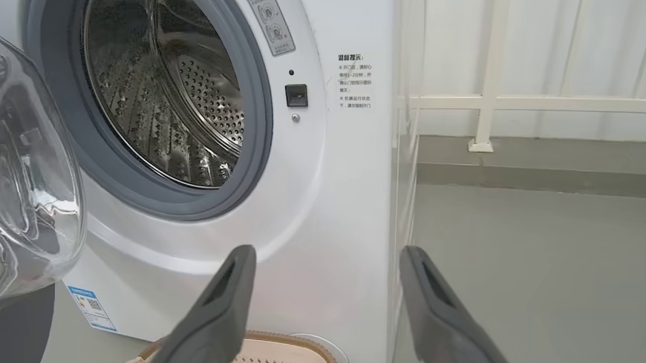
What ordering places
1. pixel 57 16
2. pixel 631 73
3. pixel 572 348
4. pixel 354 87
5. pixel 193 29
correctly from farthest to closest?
pixel 631 73, pixel 193 29, pixel 572 348, pixel 57 16, pixel 354 87

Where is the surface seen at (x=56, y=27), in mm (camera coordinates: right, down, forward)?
(-333, -191, 464)

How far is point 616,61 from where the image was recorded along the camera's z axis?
1.172 meters

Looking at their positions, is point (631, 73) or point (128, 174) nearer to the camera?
point (128, 174)

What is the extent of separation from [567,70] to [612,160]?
0.316 metres

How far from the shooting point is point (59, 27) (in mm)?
468

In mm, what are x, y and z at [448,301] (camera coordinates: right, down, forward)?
(29, 28, 84)

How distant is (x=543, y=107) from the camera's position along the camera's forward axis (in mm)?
1210

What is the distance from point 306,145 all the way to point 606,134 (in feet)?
4.423

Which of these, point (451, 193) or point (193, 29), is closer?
point (193, 29)

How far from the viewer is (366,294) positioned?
1.480 feet

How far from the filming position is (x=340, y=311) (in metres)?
0.477

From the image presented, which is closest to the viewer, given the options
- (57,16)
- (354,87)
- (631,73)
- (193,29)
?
(354,87)

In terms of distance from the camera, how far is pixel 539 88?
1315 millimetres

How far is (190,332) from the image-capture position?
74mm

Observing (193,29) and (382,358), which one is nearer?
(382,358)

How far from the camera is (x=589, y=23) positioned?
45.71 inches

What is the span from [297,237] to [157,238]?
24.5 cm

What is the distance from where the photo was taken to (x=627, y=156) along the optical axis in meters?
1.178

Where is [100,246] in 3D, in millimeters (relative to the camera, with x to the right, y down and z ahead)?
(-359, 104, 568)

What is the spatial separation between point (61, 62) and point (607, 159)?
4.619ft

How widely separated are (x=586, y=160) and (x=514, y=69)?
38.9 cm

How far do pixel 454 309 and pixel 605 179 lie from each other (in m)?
1.295
